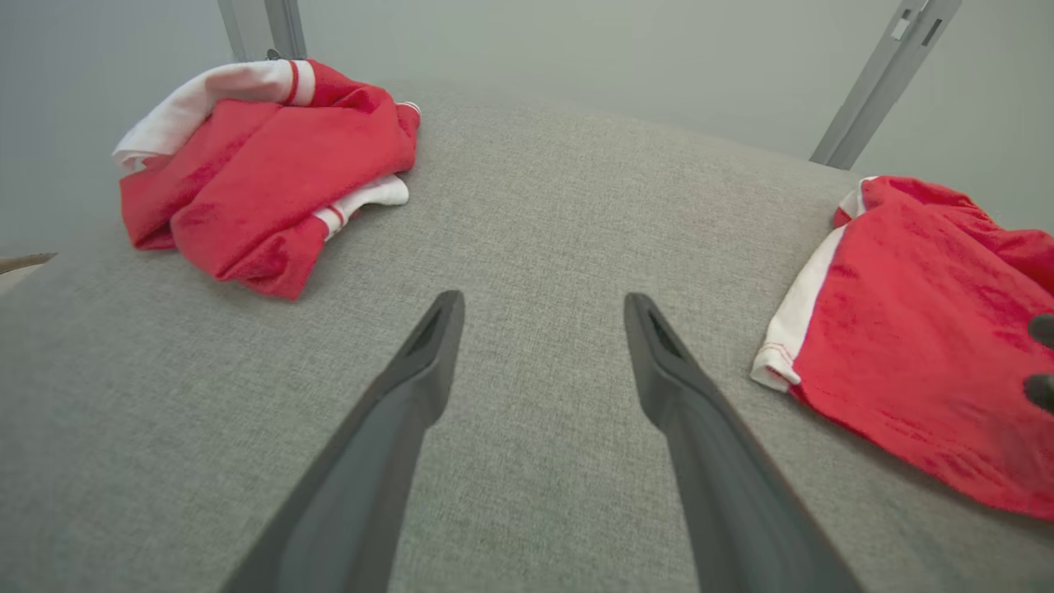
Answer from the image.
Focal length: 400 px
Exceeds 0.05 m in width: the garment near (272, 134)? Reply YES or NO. YES
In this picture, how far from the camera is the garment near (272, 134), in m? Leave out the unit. 0.209
